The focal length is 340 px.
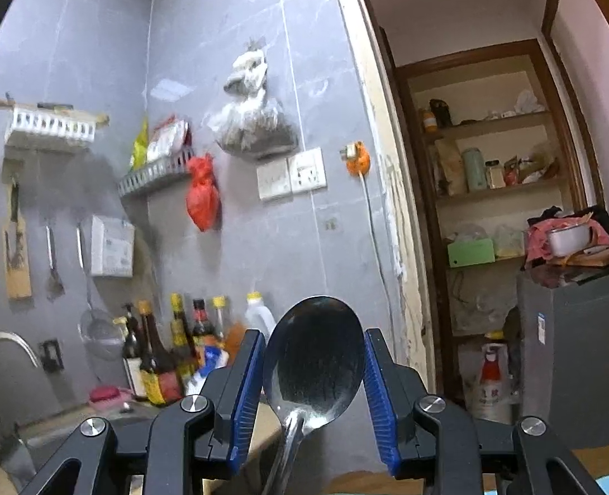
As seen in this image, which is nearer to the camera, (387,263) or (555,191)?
(387,263)

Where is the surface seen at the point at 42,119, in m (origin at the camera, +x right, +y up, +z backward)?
(-0.634, 0.312, -0.609)

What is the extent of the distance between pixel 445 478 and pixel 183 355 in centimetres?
86.6

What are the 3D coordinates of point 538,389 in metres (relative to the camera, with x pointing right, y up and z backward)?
(0.816, -0.493, -0.920)

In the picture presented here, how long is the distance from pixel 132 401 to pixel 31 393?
11.17 inches

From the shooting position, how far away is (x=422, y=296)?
679 mm

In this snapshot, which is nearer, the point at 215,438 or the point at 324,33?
the point at 215,438

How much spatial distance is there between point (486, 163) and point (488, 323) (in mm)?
893

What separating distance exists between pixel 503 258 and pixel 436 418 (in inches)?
72.33

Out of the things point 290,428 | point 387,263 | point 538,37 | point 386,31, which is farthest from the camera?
point 386,31

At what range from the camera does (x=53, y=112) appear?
63.5 centimetres

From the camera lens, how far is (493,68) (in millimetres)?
1628

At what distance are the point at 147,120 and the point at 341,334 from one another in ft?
3.778

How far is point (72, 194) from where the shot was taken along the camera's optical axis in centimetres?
78.8

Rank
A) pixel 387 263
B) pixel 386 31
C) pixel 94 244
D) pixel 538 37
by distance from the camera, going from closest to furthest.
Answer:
pixel 387 263, pixel 94 244, pixel 538 37, pixel 386 31

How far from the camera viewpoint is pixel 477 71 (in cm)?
167.4

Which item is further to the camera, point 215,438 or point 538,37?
point 538,37

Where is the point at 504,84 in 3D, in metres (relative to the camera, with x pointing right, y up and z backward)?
(1.202, 0.988, -1.641)

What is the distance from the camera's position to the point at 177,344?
0.823 meters

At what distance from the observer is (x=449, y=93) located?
71.24 inches

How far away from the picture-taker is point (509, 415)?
4.273 ft

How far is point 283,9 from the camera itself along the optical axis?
767 millimetres

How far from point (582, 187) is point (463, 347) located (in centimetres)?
111.5
